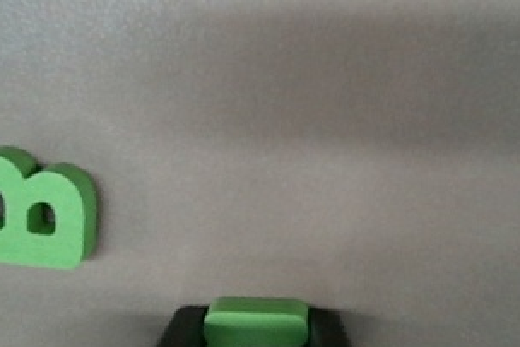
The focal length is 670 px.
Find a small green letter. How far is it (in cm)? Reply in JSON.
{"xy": [14, 212], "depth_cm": 14.5}
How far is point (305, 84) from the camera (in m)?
0.147
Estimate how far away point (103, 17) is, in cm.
14.6
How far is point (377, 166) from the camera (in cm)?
14.9
